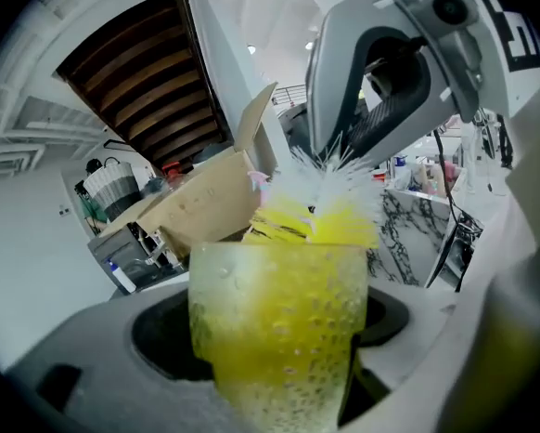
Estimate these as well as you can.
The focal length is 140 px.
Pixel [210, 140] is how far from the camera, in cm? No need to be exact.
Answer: Depth: 197 cm.
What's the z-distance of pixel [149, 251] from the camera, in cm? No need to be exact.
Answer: 70 cm from the camera.
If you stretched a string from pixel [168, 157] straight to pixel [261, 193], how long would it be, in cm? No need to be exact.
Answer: 232 cm
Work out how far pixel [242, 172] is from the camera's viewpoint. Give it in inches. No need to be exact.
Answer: It's roughly 18 in from the lens.
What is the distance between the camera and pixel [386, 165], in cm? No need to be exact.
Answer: About 62 cm.
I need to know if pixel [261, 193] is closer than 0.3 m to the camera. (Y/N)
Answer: N
